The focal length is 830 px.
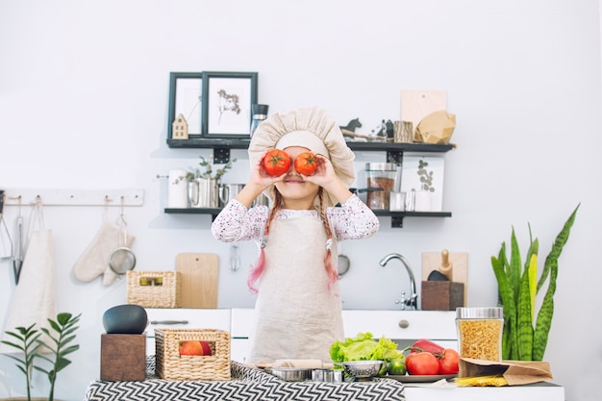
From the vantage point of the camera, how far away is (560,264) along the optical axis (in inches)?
168

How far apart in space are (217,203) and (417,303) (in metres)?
1.11

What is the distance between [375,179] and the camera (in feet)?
13.2

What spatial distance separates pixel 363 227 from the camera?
101 inches

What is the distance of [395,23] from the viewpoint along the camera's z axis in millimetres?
4285

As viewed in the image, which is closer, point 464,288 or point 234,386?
point 234,386

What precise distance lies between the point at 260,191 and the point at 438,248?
1.92 metres

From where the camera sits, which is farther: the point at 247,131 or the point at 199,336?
the point at 247,131

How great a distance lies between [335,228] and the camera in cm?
271

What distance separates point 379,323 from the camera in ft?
12.4

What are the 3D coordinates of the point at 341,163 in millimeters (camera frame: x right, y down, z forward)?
(133, -119, 2713)

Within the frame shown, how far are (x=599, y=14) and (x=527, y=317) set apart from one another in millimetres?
1668

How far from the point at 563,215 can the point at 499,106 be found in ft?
2.13

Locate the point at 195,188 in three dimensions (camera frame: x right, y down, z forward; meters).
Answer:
(-0.51, -0.06, 4.00)

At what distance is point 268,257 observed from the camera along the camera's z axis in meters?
2.63

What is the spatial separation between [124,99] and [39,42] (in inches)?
20.4

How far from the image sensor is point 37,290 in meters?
3.97

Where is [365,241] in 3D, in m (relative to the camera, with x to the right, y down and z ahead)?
(0.33, 0.21, 4.19)

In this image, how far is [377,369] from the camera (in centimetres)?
174

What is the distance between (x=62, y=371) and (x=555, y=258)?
2468 mm
